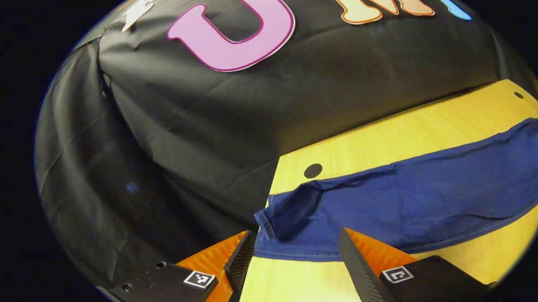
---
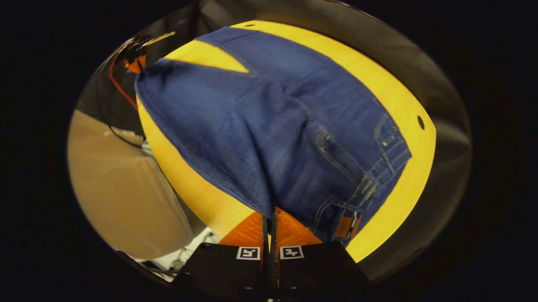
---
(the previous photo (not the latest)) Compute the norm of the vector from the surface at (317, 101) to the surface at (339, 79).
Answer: The estimated distance from the surface at (339, 79) to the surface at (317, 101) is 9.7 cm.
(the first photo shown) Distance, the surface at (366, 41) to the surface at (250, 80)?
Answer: distance from the surface at (366, 41) to the surface at (250, 80) is roughly 33.1 cm
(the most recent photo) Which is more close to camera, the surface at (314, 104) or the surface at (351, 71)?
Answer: In the depth comparison of the surface at (314, 104) and the surface at (351, 71), the closer one is the surface at (314, 104).
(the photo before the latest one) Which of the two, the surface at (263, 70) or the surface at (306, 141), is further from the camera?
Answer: Comparing the surface at (263, 70) with the surface at (306, 141), the object at greater depth is the surface at (306, 141).
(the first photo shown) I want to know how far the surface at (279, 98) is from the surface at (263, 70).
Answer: The distance separating the surface at (279, 98) and the surface at (263, 70) is roughly 10.3 cm.
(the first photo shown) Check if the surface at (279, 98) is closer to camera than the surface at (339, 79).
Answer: No.
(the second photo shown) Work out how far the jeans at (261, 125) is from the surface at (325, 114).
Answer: distance from the jeans at (261, 125) to the surface at (325, 114) is roughly 10.3 cm
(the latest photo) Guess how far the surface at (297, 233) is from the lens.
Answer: Along the camera's viewing axis, the surface at (297, 233) is 9.3 cm out.
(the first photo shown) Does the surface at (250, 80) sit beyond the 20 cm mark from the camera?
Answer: Yes.
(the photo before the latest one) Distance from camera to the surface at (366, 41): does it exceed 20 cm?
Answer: Yes.
